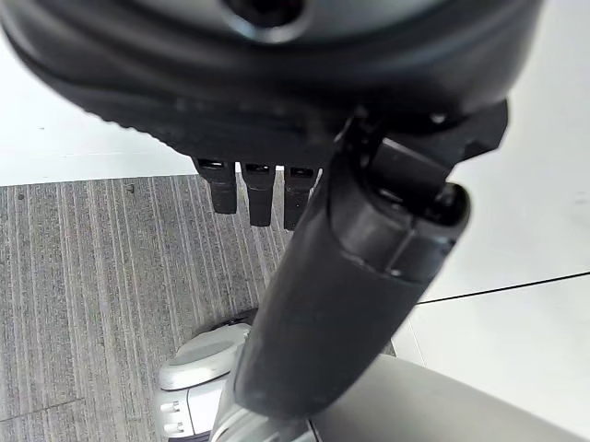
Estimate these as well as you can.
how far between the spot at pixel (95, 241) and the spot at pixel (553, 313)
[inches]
From the spot at pixel (95, 241) to the spot at pixel (553, 313) it is 31.3 inches.
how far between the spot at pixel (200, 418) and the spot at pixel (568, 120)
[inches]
From the spot at pixel (200, 418) to the spot at pixel (568, 120) it is 21.5 inches.
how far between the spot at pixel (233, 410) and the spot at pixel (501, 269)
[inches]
From the spot at pixel (233, 410) to the spot at pixel (501, 269) it is 18.1 inches.
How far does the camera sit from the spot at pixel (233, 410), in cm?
Measured from the camera, the spot at pixel (233, 410) is 10.7 centimetres away.
